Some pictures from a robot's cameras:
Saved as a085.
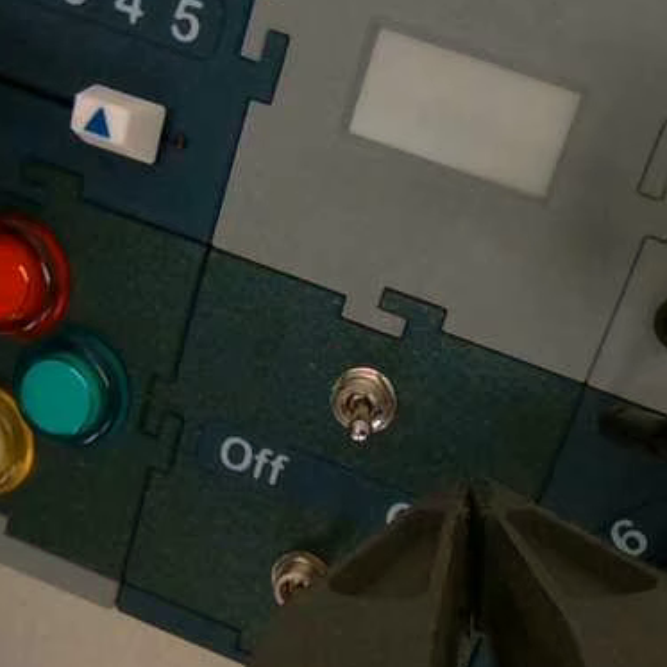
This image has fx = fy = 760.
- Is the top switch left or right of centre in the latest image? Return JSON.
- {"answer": "left"}
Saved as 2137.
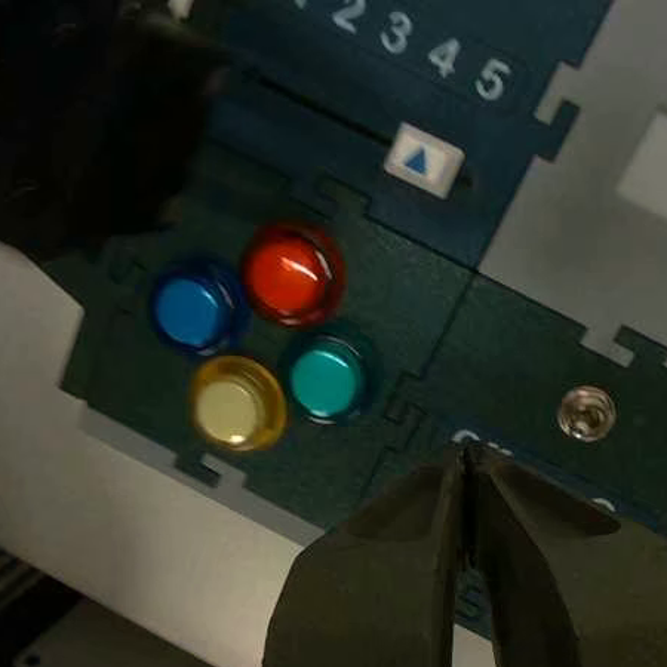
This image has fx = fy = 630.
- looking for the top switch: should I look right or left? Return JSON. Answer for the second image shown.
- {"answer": "right"}
